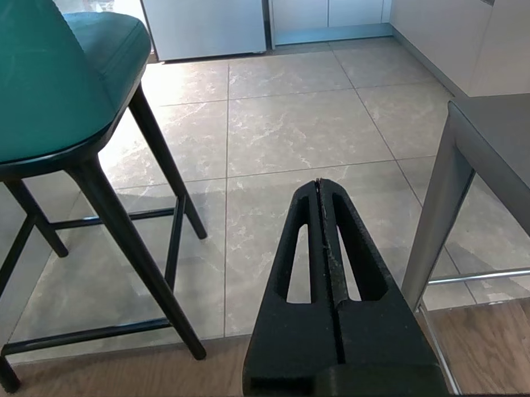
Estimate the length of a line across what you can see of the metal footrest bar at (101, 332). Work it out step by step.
True size ≈ 32.9 cm
Opposite edges: (1, 350), (168, 321)
Size in the image = √((168 - 1)² + (350 - 321)²) = 169 px
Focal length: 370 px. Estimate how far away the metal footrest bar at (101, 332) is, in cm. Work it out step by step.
Distance from the camera = focal length · true size / size in the image = 370 · 32.9 / 169 = 72.0 cm
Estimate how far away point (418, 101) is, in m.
1.631
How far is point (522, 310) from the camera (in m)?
0.856
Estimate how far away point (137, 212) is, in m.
0.971
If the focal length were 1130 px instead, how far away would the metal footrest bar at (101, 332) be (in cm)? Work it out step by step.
Distance from the camera = focal length · true size / size in the image = 1130 · 32.9 / 169 = 220.0 cm
